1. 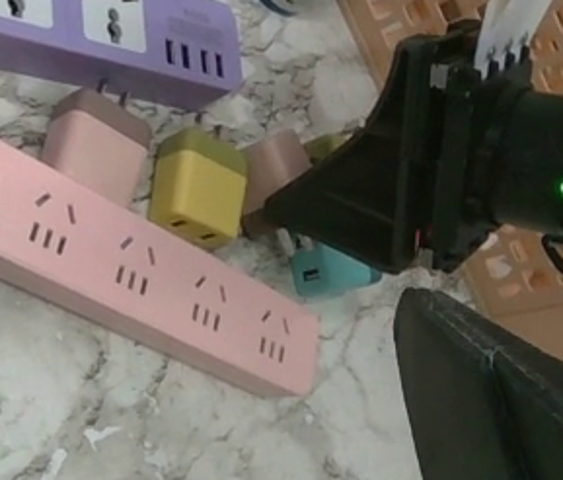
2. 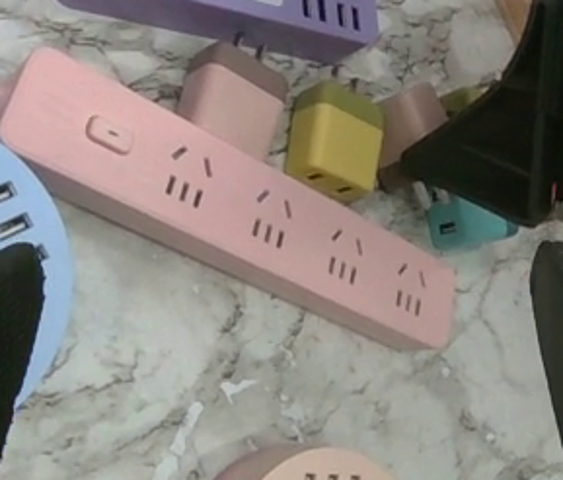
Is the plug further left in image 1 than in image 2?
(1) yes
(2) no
(1) yes
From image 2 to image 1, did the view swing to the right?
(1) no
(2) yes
(2) yes
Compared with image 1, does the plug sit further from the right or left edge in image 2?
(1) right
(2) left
(2) left
